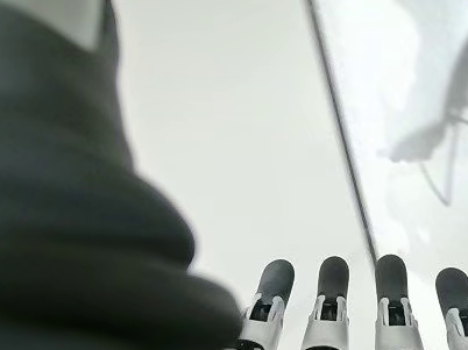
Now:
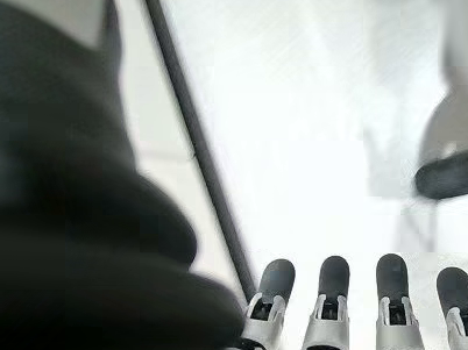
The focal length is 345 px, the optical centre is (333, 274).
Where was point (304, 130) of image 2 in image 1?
out of view
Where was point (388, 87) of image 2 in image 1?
out of view
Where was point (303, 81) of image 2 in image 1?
out of view
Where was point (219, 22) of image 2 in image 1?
out of view
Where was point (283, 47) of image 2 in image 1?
out of view
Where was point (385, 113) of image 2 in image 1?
out of view
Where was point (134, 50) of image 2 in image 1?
out of view
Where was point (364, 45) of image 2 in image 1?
out of view
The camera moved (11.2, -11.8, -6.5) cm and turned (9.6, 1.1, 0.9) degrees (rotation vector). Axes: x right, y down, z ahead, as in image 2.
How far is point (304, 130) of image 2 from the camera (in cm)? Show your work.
In image 1: out of view, so can't triangulate
Depth ≈ 57.1 cm
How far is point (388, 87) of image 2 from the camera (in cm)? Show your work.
In image 1: out of view, so can't triangulate
Depth ≈ 52.3 cm
